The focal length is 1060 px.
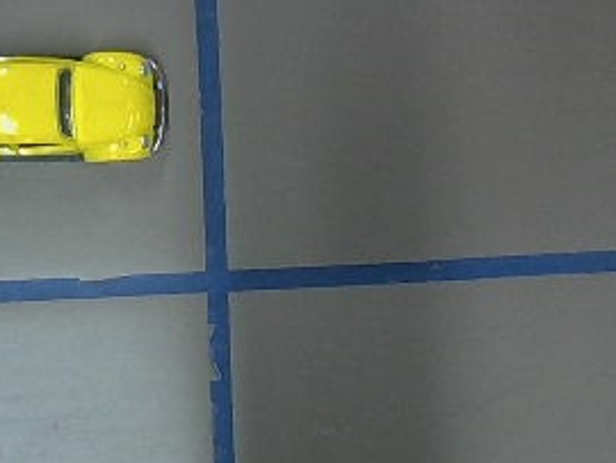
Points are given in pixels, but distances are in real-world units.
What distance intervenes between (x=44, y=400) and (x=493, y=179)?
0.234 meters

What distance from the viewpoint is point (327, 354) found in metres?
0.498

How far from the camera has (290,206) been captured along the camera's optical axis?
49.3cm

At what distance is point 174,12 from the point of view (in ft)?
1.585

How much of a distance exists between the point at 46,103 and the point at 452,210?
192 millimetres

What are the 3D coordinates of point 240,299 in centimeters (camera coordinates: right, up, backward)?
(-3.2, -3.2, -49.2)

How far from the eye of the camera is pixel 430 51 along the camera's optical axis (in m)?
0.497

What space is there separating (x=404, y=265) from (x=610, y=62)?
13.2 cm

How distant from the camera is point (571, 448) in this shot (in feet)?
1.684

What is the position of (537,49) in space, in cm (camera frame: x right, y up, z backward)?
(10.4, 8.3, -50.2)

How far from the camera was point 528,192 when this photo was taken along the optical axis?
0.505 m

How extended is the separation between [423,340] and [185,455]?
12.5 cm

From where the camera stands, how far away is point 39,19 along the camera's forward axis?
0.476 metres

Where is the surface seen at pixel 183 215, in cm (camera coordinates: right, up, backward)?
(-5.8, 0.7, -48.7)

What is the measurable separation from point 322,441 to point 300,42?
18.7cm

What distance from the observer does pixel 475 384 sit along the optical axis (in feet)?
1.662

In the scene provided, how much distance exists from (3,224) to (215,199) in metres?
0.099

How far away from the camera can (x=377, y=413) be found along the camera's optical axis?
0.502 m
